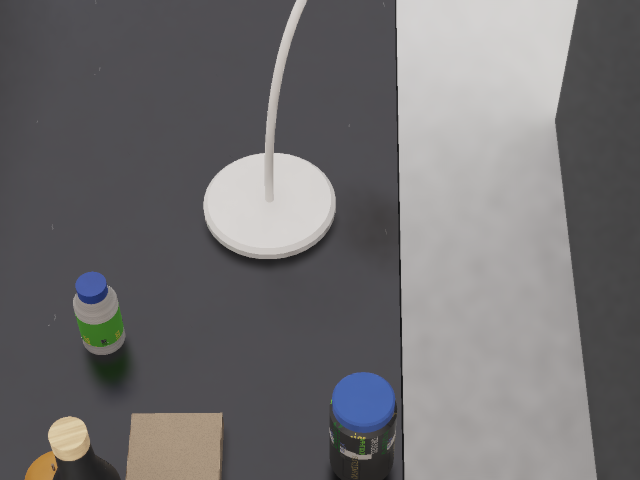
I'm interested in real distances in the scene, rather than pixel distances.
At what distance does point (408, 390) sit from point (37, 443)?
1.05 m

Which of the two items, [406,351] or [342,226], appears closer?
[342,226]

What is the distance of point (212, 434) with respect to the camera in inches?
49.41

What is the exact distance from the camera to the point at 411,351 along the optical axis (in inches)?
89.77

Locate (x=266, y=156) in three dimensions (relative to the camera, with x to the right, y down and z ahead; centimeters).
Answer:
(-5.6, -8.8, 138.6)

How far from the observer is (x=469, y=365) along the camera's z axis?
2.26 metres

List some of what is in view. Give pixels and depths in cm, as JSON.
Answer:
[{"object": "jar", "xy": [362, 427], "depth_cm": 115.8}]

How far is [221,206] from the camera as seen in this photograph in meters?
1.44

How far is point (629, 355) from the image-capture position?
6.214 feet

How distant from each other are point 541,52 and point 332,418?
1.71 metres

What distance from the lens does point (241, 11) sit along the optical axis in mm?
1656

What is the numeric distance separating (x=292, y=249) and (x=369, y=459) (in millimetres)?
289

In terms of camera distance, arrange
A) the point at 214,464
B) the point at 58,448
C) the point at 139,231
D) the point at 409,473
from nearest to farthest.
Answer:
the point at 58,448 → the point at 214,464 → the point at 139,231 → the point at 409,473

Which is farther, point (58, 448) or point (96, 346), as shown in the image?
point (96, 346)

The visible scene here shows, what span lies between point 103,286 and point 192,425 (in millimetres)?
161

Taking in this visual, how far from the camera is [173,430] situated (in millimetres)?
1258

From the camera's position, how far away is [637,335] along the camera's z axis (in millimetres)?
1844

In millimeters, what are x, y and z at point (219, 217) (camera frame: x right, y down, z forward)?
(-109, -24, 1427)
